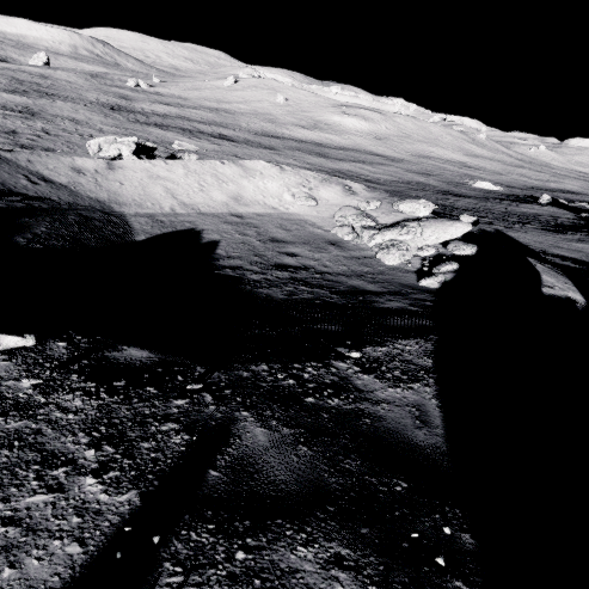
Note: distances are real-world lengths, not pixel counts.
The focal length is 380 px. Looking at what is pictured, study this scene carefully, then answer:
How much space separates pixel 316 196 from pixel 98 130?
4759cm

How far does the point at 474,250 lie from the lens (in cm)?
1007

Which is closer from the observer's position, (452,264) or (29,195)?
(452,264)

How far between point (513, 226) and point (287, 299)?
28296mm

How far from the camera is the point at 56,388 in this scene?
3.84 metres

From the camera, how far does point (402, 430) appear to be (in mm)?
3842

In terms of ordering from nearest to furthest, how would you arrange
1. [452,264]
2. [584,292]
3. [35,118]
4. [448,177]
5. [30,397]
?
1. [30,397]
2. [452,264]
3. [584,292]
4. [35,118]
5. [448,177]

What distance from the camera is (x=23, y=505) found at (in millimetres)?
2662

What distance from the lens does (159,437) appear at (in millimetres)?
3316

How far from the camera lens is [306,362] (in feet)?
15.4

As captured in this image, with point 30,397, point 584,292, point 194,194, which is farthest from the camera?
point 194,194

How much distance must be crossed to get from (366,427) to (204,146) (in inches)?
2267

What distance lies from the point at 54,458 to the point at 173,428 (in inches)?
35.2

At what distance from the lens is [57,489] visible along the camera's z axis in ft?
9.17

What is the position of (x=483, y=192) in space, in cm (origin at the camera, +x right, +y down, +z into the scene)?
(2853, -1527, 5668)

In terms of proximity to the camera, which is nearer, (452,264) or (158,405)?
(158,405)

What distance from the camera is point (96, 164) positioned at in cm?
1450

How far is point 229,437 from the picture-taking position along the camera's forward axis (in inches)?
132

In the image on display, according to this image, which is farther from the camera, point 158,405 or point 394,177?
point 394,177

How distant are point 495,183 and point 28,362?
85.8 m

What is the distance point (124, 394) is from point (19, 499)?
1240 millimetres

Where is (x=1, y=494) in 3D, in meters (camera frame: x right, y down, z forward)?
(-2.04, 1.40, 2.74)

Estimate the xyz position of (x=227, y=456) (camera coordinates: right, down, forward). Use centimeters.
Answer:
(-54, 134, 314)
